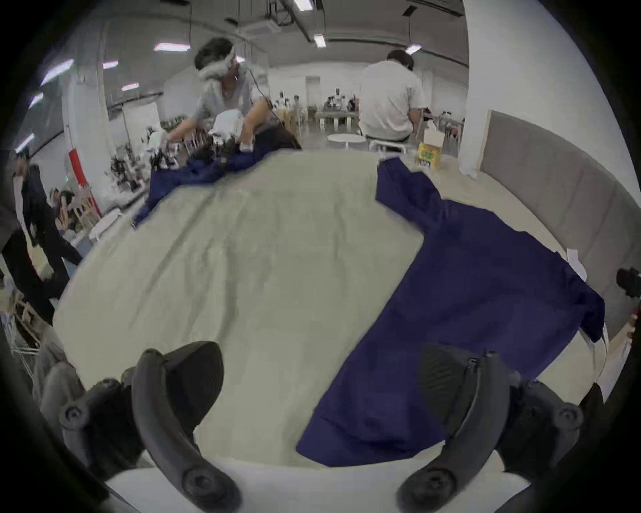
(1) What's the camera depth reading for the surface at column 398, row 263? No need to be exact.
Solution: ~31 cm
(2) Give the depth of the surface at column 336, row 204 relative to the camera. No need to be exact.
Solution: ~46 cm
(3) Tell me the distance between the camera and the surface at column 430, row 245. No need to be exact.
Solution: ~32 cm
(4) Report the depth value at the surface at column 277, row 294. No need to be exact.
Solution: ~28 cm
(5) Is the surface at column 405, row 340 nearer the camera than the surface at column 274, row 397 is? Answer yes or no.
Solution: no
